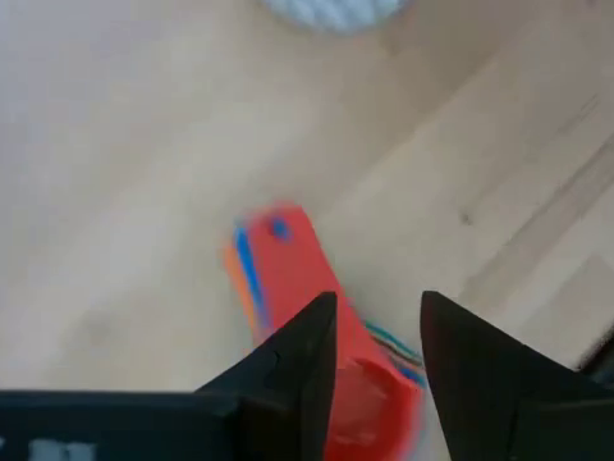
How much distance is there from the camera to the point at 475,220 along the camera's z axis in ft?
0.842

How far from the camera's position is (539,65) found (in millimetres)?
262

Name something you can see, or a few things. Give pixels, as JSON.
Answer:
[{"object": "red top cup", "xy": [349, 386]}]

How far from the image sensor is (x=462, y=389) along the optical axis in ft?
0.248

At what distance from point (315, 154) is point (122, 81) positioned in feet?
0.394

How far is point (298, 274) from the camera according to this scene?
19.9 centimetres

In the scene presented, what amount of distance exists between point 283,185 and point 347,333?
10.4cm

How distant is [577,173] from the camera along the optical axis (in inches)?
10.30

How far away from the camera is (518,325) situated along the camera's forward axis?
0.257 meters

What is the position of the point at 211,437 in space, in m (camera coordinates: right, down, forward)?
(-0.008, 0.018, 0.037)

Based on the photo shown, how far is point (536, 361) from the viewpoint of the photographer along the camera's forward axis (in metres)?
0.065

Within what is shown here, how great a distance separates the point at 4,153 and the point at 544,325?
346 millimetres

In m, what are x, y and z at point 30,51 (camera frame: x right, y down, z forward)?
(-0.158, -0.102, 0.249)

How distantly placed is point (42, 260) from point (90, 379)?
7.5cm

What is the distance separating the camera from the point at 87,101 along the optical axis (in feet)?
0.817
